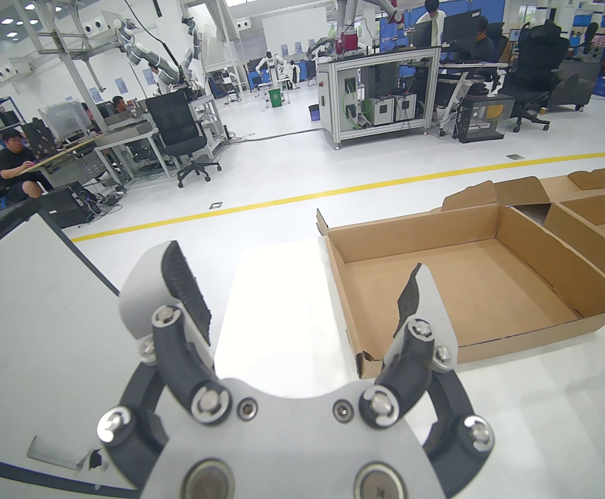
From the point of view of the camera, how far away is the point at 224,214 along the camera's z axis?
213.5 centimetres

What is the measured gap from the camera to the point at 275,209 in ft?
6.733

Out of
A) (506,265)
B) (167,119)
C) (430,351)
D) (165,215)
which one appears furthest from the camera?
(167,119)

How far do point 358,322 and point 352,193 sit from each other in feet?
6.232

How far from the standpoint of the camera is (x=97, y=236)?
7.561ft

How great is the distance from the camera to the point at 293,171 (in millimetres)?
2649

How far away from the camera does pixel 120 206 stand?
9.262 feet

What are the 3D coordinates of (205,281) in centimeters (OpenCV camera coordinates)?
(-59.6, 19.4, 150.5)

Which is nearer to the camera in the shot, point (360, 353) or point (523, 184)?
point (360, 353)

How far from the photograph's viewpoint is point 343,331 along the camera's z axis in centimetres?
32.8

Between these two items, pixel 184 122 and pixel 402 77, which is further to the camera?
pixel 402 77

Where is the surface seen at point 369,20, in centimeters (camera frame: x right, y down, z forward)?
(143.1, -444.6, 400.6)

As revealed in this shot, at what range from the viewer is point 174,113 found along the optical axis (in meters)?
2.568

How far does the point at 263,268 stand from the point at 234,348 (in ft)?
0.550

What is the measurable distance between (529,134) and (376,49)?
2.242 meters

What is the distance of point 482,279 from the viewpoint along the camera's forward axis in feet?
1.124

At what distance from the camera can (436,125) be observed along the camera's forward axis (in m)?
3.026

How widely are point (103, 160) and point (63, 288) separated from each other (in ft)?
12.560

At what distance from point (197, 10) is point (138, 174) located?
3.584 m

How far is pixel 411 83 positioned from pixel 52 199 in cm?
478.4

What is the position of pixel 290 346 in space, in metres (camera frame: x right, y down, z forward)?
(-0.005, 0.136, 0.326)

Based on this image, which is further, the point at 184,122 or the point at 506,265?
the point at 184,122

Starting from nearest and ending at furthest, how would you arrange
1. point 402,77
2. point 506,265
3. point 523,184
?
1. point 506,265
2. point 523,184
3. point 402,77
